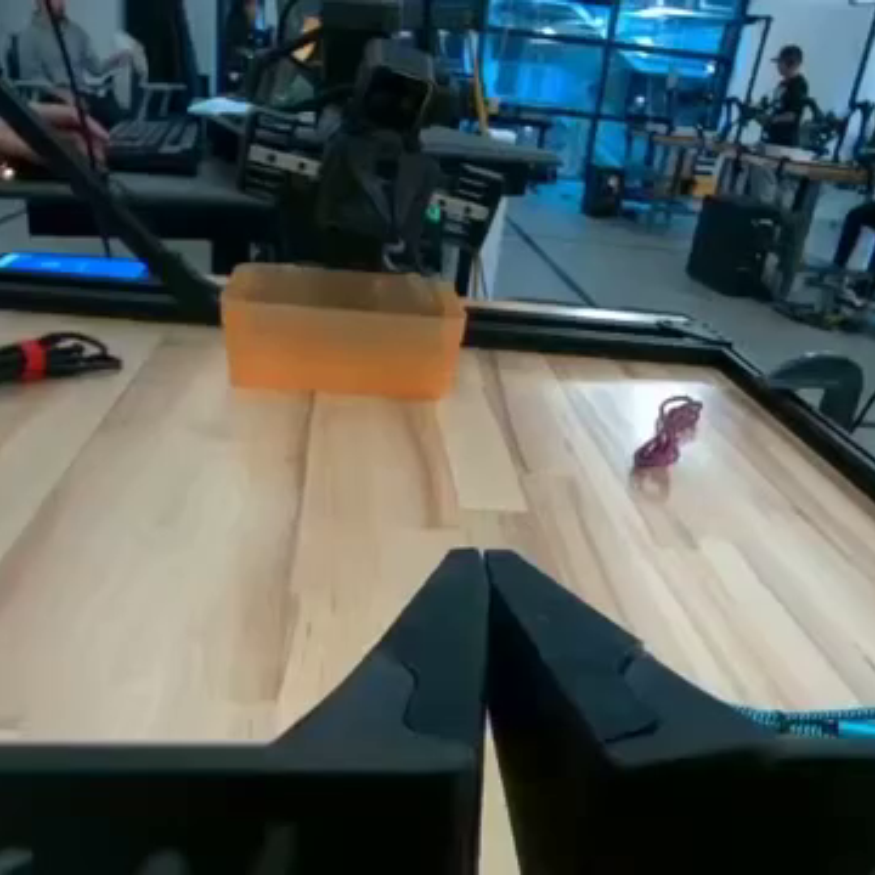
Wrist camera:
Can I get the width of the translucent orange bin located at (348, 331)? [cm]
17.2 centimeters
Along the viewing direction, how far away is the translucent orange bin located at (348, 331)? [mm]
573 millimeters
